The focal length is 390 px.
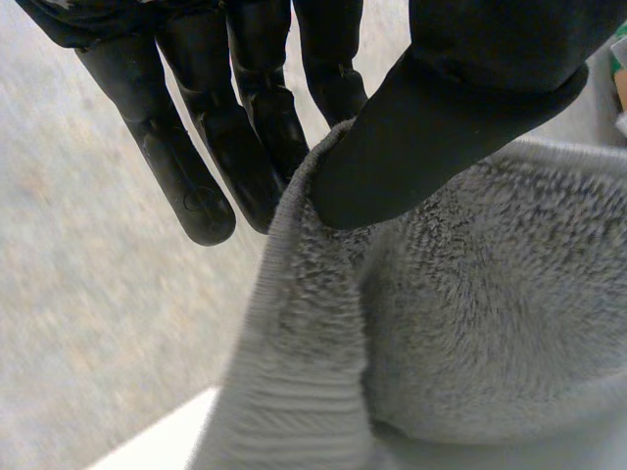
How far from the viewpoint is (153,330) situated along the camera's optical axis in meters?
0.608

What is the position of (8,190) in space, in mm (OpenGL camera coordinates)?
(-427, 67, -532)

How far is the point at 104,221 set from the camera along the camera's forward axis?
1.910 ft

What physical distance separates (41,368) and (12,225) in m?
0.207

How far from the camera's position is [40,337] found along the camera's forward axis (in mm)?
544

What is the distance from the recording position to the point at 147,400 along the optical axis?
602 millimetres

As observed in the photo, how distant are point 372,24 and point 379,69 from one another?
92 mm

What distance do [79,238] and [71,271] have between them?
0.165ft

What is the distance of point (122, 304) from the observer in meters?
0.590

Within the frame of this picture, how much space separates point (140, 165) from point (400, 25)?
0.623m

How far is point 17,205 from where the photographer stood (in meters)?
0.536

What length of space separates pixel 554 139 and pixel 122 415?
3.932 feet

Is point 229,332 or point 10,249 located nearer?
point 10,249

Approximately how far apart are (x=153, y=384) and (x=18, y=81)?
0.486 m

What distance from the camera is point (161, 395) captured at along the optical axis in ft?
2.001

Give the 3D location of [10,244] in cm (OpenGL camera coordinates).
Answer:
(-42.4, -0.9, -53.2)

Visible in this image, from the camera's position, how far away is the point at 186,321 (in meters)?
0.630

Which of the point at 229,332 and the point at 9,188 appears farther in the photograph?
the point at 229,332

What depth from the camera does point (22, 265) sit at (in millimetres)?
537

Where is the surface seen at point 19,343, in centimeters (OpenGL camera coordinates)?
(-41.4, -14.7, -53.4)
